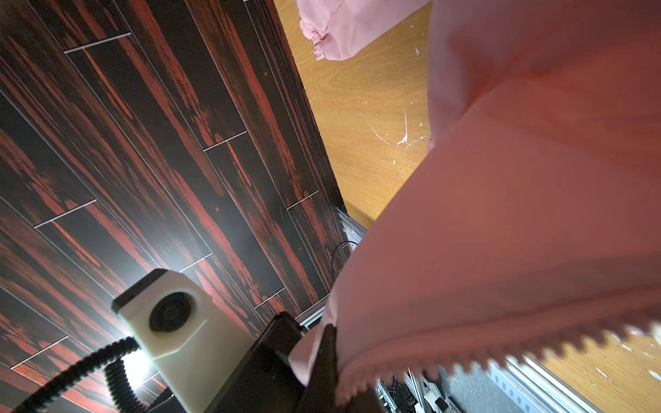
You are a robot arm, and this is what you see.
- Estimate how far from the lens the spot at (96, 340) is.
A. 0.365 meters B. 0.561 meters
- B.
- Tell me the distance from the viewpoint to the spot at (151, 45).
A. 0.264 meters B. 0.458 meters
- B.
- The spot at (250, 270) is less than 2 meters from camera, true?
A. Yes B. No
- A.
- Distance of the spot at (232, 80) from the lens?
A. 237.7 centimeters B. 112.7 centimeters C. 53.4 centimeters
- C.
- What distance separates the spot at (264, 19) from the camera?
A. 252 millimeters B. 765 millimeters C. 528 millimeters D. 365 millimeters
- C.
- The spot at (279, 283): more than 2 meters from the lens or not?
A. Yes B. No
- B.
